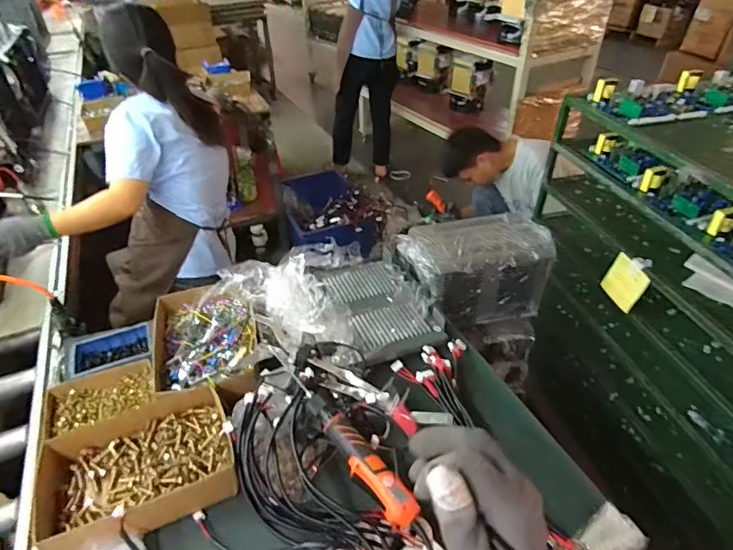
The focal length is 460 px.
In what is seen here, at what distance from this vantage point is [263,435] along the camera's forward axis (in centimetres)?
73.6

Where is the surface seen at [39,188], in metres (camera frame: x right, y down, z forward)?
(-1.084, -0.288, 1.529)

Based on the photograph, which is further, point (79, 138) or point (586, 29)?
point (586, 29)

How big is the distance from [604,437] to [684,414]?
0.35 metres

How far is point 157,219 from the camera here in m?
1.29

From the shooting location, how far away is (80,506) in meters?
0.69

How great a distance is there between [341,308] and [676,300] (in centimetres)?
69.3

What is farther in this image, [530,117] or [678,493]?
[530,117]

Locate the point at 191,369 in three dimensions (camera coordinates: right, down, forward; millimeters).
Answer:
(-324, 176, 854)

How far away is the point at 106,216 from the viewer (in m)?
1.17

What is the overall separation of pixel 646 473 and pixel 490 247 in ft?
2.39

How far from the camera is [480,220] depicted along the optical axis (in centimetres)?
115.8

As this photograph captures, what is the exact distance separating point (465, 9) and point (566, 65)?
0.69m

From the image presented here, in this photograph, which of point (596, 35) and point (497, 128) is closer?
point (596, 35)

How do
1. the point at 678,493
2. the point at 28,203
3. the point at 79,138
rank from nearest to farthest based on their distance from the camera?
the point at 678,493 < the point at 28,203 < the point at 79,138

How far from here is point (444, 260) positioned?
1.03 meters

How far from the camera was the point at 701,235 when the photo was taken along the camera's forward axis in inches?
35.76

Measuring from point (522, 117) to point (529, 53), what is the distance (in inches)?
12.11

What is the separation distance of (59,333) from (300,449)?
628 millimetres

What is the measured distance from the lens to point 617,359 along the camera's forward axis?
1222 mm

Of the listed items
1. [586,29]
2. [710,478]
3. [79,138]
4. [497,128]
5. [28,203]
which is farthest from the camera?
[497,128]

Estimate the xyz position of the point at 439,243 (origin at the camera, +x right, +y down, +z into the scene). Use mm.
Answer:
(171, -74, 1078)

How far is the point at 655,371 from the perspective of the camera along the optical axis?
1.09 metres
